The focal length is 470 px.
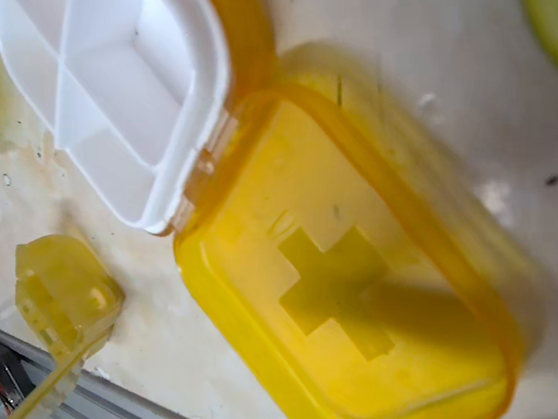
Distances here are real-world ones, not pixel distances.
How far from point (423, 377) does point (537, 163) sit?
45 millimetres

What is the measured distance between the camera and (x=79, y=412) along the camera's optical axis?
1.035ft

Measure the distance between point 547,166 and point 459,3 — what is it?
0.084 feet

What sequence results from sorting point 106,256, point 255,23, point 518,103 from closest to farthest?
point 518,103
point 255,23
point 106,256

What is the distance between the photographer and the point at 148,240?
159 mm

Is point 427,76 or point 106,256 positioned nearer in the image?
point 427,76

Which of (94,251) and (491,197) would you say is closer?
(491,197)

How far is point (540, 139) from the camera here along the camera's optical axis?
0.221ft

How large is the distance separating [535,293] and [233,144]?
0.061 m

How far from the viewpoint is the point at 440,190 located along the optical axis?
3.19 inches

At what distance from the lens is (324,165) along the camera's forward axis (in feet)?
0.287

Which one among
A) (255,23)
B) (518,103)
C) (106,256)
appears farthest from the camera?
(106,256)

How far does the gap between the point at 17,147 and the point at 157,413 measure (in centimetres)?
12.4

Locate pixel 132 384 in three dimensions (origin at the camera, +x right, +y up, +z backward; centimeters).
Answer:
(-7.0, -8.0, -22.9)

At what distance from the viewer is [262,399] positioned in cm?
15.1

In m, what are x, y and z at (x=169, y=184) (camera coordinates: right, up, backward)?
(-0.023, 0.005, -0.106)

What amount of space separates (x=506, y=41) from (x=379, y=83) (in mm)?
21

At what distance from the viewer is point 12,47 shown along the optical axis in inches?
4.82

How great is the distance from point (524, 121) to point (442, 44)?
0.016 meters

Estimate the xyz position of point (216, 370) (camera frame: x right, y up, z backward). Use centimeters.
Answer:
(-2.1, -5.3, -16.5)

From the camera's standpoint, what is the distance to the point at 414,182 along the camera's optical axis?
84 mm

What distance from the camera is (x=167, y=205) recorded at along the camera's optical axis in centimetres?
11.1

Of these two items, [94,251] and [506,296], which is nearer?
[506,296]
